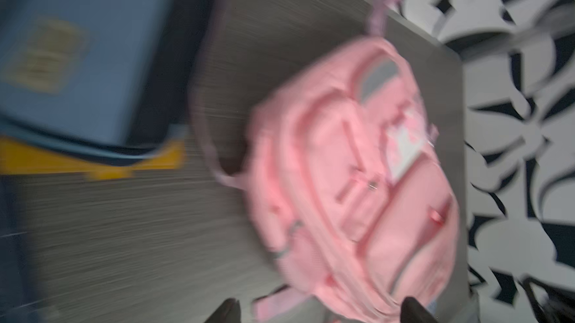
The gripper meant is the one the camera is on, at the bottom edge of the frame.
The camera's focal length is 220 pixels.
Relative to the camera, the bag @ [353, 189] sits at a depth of 27.0 centimeters.
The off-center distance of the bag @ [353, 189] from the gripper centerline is 4.8 centimeters to the right.
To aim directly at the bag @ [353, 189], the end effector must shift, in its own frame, down.
